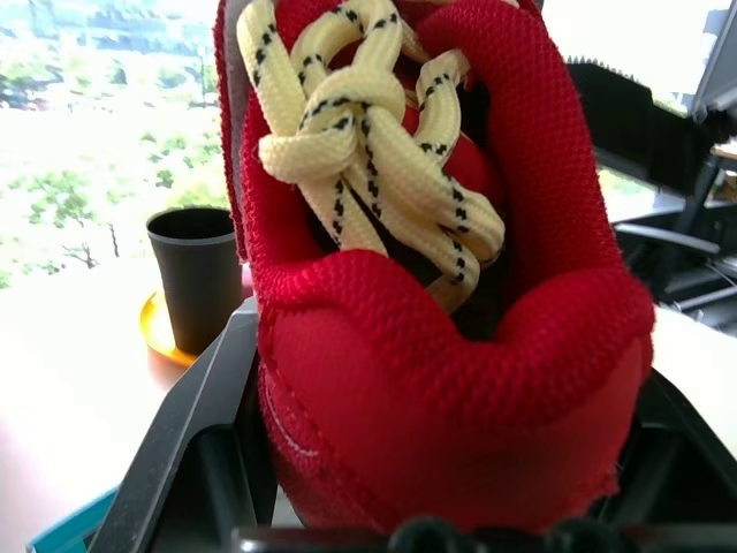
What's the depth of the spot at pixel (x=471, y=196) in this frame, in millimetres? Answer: Looks like 62 millimetres.
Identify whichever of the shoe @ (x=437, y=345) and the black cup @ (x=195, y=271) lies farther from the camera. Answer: The black cup, it's more distant.
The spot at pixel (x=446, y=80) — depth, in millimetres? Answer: It's 66 millimetres away.
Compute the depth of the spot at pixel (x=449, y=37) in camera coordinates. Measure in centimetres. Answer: Roughly 6.7 centimetres.
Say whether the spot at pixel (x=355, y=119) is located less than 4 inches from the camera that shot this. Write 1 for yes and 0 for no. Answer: 1
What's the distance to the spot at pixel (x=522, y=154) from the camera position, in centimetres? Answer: It's about 6.3 centimetres away.
